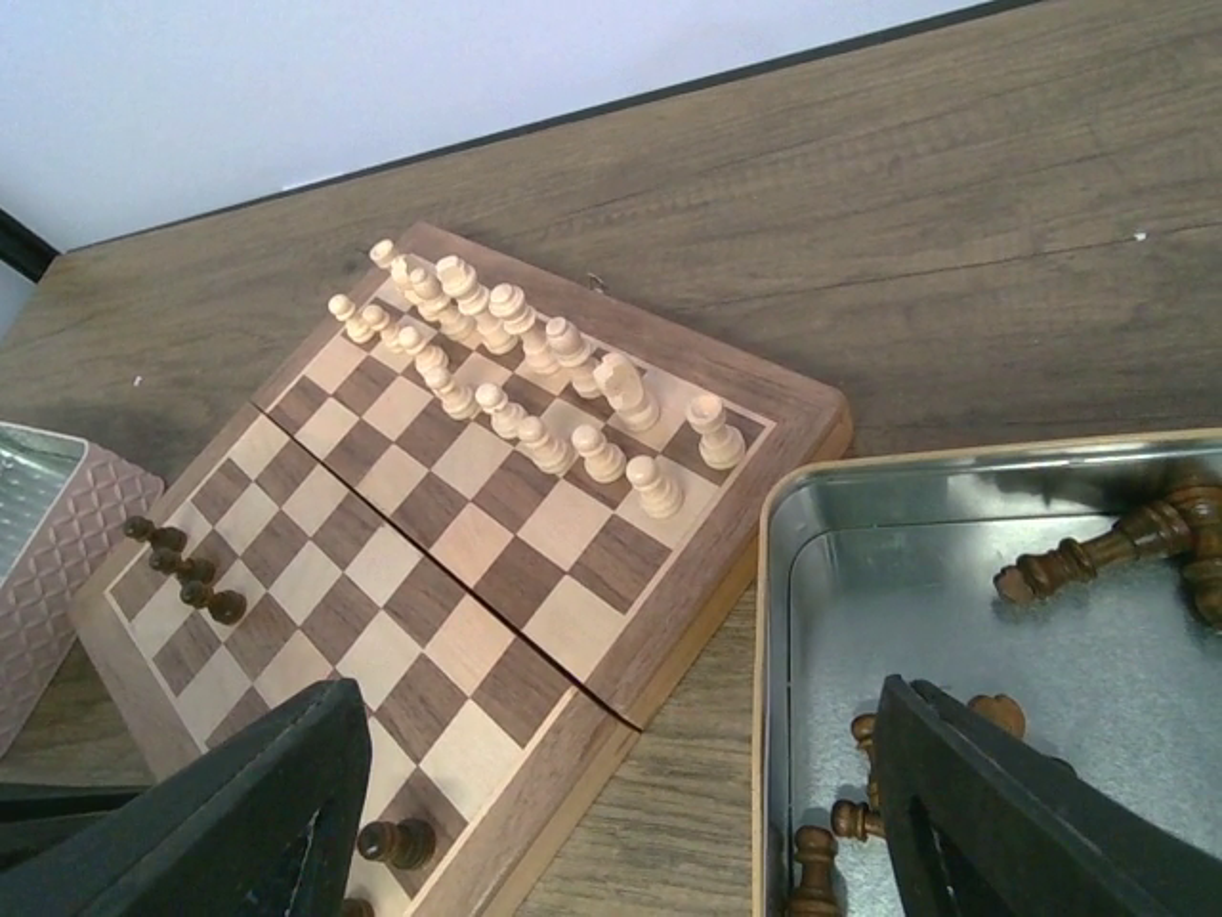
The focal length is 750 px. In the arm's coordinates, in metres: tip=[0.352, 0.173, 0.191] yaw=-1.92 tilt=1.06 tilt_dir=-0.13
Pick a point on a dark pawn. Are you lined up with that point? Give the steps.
Dark pawn: pixel (405, 845)
Going straight down, the gripper lands at: (814, 851)
Offset right in the image ≈ -0.129 m
Offset up in the image ≈ 0.003 m
Image right, in the arm's axes = (cos(yaw), sin(yaw)) = (cos(-1.92), sin(-1.92)) = (-0.342, -0.940)
Image up, in the arm's axes = (-sin(yaw), cos(yaw)) = (0.940, -0.342)
Move = offset right × image right + offset up × image up = -0.129 × (-0.342, -0.940) + 0.003 × (0.940, -0.342) = (0.047, 0.120) m
Target = tip + move = (0.352, 0.173) + (0.047, 0.120) = (0.399, 0.293) m
Length of the move = √(0.047² + 0.120²) = 0.129 m
Lined up (within 0.02 m)? 0.129 ≥ 0.02, so no
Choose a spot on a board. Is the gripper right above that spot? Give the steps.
Board: pixel (493, 749)
Going straight down, the gripper lands at: (814, 851)
Offset right in the image ≈ -0.105 m
Offset up in the image ≈ 0.034 m
Image right, in the arm's axes = (cos(yaw), sin(yaw)) = (cos(-1.92), sin(-1.92)) = (-0.342, -0.940)
Image up, in the arm's axes = (-sin(yaw), cos(yaw)) = (0.940, -0.342)
Move = offset right × image right + offset up × image up = -0.105 × (-0.342, -0.940) + 0.034 × (0.940, -0.342) = (0.068, 0.087) m
Target = tip + move = (0.352, 0.173) + (0.068, 0.087) = (0.420, 0.260) m
Length of the move = √(0.068² + 0.087²) = 0.110 m
Lined up (within 0.02 m)? 0.110 ≥ 0.02, so no
